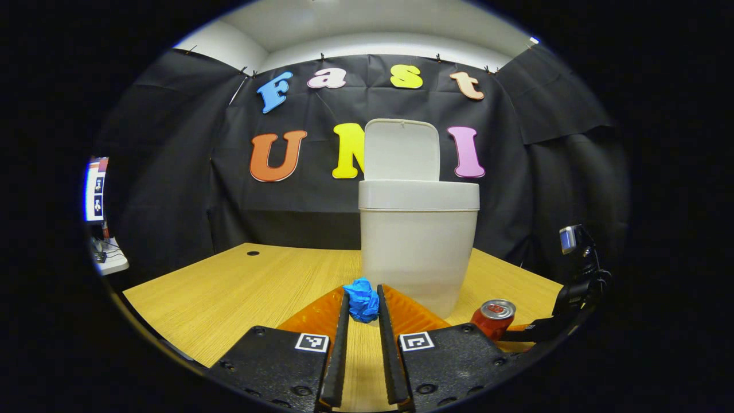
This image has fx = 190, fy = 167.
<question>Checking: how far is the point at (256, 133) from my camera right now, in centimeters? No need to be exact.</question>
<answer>Its depth is about 73 cm.</answer>
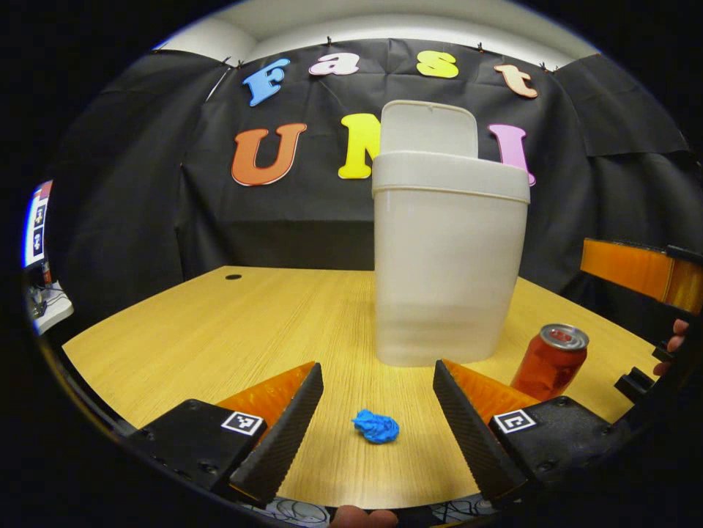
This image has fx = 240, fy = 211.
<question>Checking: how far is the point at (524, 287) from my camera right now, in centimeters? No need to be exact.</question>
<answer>Its depth is about 53 cm.</answer>
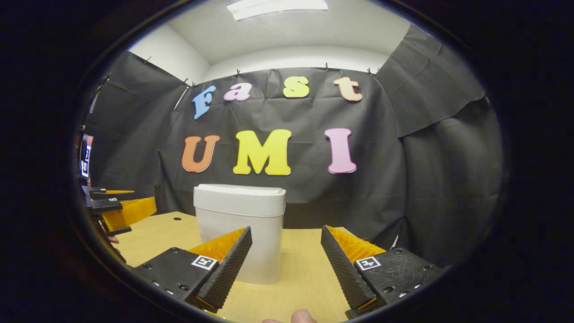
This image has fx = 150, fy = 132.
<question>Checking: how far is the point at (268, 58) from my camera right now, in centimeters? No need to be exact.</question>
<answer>Its depth is about 112 cm.</answer>
